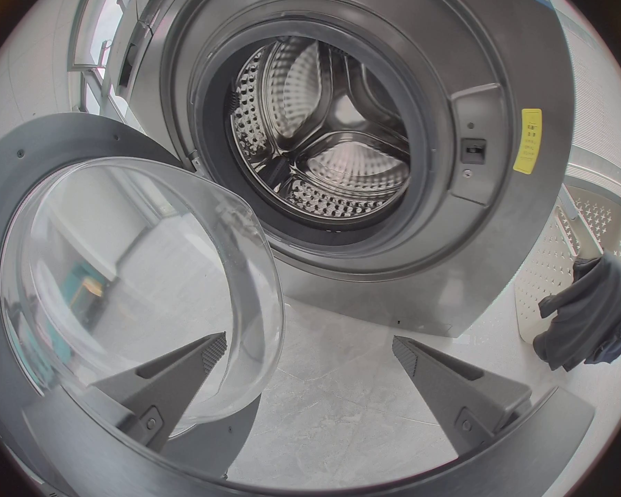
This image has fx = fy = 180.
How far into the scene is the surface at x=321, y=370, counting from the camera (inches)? Depth: 17.6 in.
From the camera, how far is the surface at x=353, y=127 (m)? 0.369 m or so.
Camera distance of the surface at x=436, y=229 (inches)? The camera is 7.1 in from the surface at x=436, y=229.
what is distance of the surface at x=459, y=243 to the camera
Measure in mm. The depth is 173 mm.
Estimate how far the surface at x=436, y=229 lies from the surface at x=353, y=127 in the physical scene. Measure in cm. Close to 32.7 cm.
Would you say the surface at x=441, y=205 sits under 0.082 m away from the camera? No
